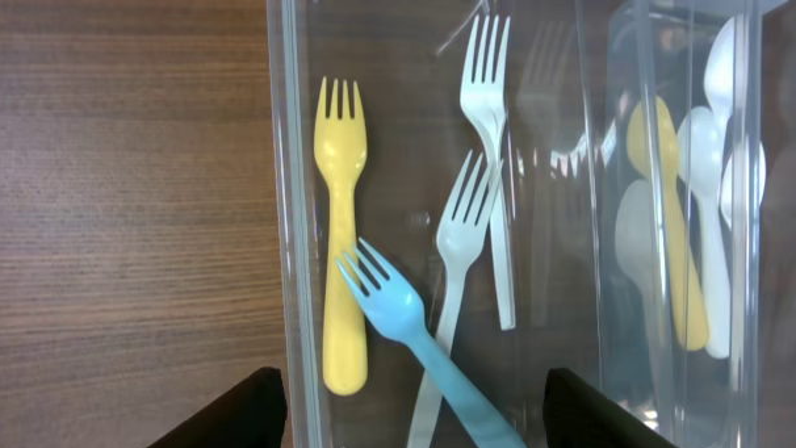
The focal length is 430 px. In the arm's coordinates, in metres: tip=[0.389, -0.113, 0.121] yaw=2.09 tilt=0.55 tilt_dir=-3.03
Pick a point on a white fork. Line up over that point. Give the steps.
White fork: at (449, 275)
Going straight down, the gripper lands at: (357, 315)
Offset right in the image ≈ 0.051 m
Offset up in the image ≈ 0.020 m
Image right, in the arm's axes = (cos(yaw), sin(yaw)) = (cos(2.09), sin(2.09)) = (-0.496, 0.868)
Image up, in the arm's axes = (-sin(yaw), cos(yaw)) = (-0.868, -0.496)
Move = offset right × image right + offset up × image up = 0.051 × (-0.496, 0.868) + 0.020 × (-0.868, -0.496) = (-0.043, 0.034) m
Goal = tip + move = (0.389, -0.113) + (-0.043, 0.034) = (0.346, -0.079) m
Distance to move = √((-0.043)² + 0.034²) = 0.055 m
Lined up already (within 0.02 m)? 0.055 ≥ 0.02, so no
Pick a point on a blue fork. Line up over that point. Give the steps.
Blue fork: at (424, 355)
Going straight down, the gripper lands at: (357, 315)
Offset right in the image ≈ 0.033 m
Offset up in the image ≈ -0.020 m
Image right, in the arm's axes = (cos(yaw), sin(yaw)) = (cos(2.09), sin(2.09)) = (-0.496, 0.868)
Image up, in the arm's axes = (-sin(yaw), cos(yaw)) = (-0.868, -0.496)
Move = offset right × image right + offset up × image up = 0.033 × (-0.496, 0.868) + (-0.020) × (-0.868, -0.496) = (0.001, 0.039) m
Goal = tip + move = (0.389, -0.113) + (0.001, 0.039) = (0.390, -0.074) m
Distance to move = √(0.001² + 0.039²) = 0.039 m
Lined up already (within 0.02 m)? 0.039 ≥ 0.02, so no
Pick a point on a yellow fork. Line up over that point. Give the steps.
Yellow fork: at (342, 263)
Going straight down, the gripper lands at: (357, 315)
Offset right in the image ≈ -0.009 m
Offset up in the image ≈ 0.026 m
Image right, in the arm's axes = (cos(yaw), sin(yaw)) = (cos(2.09), sin(2.09)) = (-0.496, 0.868)
Image up, in the arm's axes = (-sin(yaw), cos(yaw)) = (-0.868, -0.496)
Move = offset right × image right + offset up × image up = -0.009 × (-0.496, 0.868) + 0.026 × (-0.868, -0.496) = (-0.018, -0.021) m
Goal = tip + move = (0.389, -0.113) + (-0.018, -0.021) = (0.371, -0.134) m
Distance to move = √((-0.018)² + (-0.021)²) = 0.028 m
Lined up already (within 0.02 m)? 0.028 ≥ 0.02, so no
